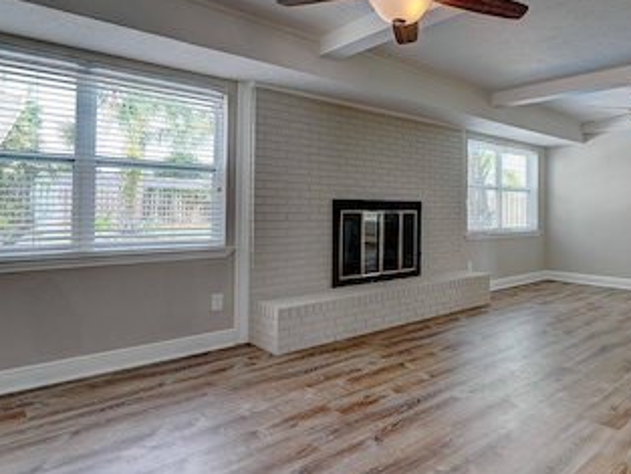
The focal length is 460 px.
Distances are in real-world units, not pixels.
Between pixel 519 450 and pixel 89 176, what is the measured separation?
327cm

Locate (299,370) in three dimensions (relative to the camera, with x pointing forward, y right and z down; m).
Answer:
(3.56, -0.04, 0.94)

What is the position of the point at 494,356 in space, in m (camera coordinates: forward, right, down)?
(3.47, 1.43, 0.93)

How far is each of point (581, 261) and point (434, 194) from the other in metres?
2.88

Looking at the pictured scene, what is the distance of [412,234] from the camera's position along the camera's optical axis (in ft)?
17.1

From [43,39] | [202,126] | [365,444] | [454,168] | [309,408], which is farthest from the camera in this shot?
[454,168]

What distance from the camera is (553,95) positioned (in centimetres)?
431

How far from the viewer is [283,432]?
103 inches

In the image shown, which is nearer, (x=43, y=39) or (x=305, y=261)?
(x=43, y=39)

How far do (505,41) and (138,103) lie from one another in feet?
9.37

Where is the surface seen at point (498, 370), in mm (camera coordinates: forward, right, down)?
(3179, 1340, 953)

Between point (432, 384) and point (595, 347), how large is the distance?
157 cm

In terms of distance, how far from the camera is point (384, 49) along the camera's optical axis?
12.8 feet

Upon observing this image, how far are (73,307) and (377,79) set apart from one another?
286 cm

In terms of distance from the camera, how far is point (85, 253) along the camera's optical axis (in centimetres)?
372

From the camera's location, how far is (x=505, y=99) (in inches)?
189

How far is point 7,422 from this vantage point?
10.2ft

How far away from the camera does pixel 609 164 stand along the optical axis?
19.3ft

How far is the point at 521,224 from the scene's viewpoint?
6674 mm

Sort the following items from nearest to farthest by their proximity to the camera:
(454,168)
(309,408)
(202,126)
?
(309,408)
(202,126)
(454,168)

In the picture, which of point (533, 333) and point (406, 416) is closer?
point (406, 416)

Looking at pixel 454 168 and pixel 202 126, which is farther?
pixel 454 168

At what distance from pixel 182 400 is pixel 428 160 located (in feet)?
11.7
